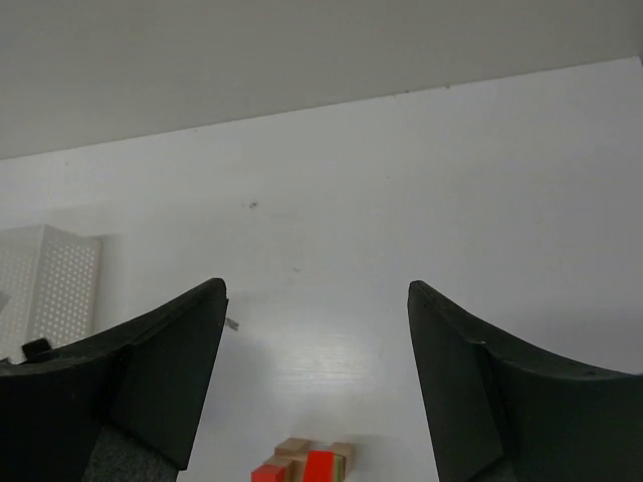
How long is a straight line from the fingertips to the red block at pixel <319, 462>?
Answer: approximately 0.290 m
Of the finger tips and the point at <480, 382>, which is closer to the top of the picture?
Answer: the finger tips
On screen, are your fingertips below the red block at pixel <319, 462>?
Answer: no
